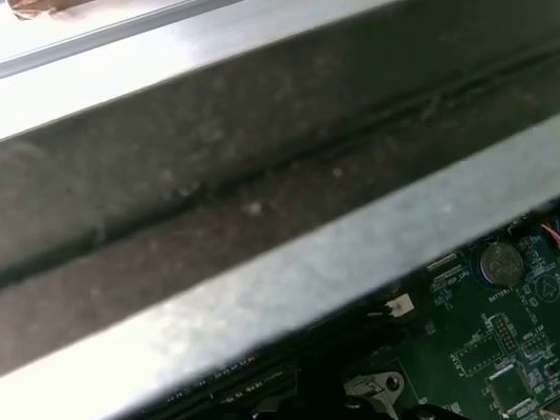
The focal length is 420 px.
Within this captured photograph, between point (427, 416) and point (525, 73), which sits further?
point (427, 416)

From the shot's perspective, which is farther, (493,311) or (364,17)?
(493,311)

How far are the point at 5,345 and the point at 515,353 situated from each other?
0.200 m

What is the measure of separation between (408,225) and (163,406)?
6.19 inches

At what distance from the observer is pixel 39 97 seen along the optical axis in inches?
8.07

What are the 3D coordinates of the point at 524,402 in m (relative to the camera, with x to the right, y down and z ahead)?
(0.104, 0.082, 0.172)

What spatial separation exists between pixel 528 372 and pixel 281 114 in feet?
0.648

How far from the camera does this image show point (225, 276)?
1.03 inches

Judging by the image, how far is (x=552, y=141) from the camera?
1.22 inches

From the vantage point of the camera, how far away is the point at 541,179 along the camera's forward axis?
3.0cm

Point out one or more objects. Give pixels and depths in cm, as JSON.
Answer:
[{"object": "coin battery", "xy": [498, 262], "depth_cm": 17.8}]

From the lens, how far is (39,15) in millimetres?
210

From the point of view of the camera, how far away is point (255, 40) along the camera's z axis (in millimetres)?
222

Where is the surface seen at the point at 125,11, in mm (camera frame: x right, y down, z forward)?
(-80, -104, 217)

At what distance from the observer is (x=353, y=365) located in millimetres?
168

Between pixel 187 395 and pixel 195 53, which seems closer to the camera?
pixel 187 395

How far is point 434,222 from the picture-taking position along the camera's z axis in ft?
0.094

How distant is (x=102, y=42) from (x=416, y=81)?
0.729ft
